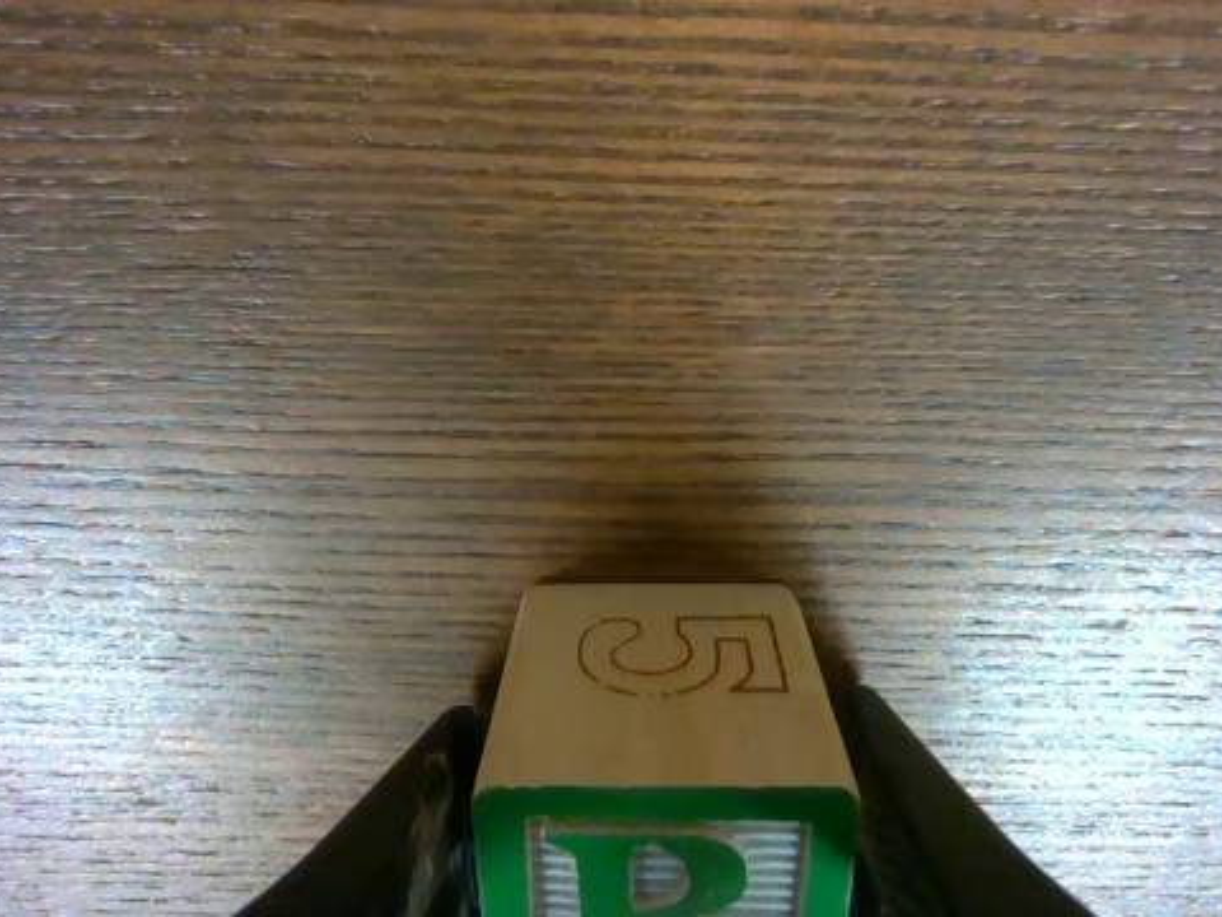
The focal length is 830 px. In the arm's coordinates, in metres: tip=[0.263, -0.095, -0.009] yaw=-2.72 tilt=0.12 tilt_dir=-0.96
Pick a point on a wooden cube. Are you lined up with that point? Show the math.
Wooden cube: at (663, 689)
Spot straight below the gripper: (628, 753)
Offset right in the picture ≈ 0.004 m
Offset up in the picture ≈ 0.018 m
Picture right, in the arm's axes = (cos(yaw), sin(yaw)) = (cos(-2.72), sin(-2.72)) = (-0.912, -0.409)
Picture up, in the arm's axes = (-sin(yaw), cos(yaw)) = (0.409, -0.912)
Move = offset right × picture right + offset up × picture up = 0.004 × (-0.912, -0.409) + 0.018 × (0.409, -0.912) = (0.004, -0.018) m
New position = tip + move = (0.263, -0.095) + (0.004, -0.018) = (0.267, -0.113) m
Length of the move = √(0.004² + (-0.018)²) = 0.018 m
Lined up (within 0.02 m)? 0.018 < 0.02, so yes
